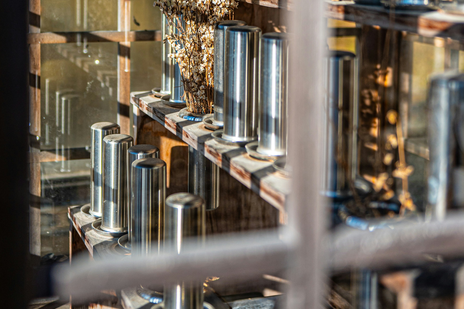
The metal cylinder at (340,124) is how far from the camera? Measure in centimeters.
149.2 cm
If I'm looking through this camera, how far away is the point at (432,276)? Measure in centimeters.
140.9 cm
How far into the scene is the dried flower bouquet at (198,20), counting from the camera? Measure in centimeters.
203.8 cm
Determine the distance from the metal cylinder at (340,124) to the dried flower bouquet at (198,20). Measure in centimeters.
60.3 cm
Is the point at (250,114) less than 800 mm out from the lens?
no
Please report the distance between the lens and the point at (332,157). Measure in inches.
58.6 in
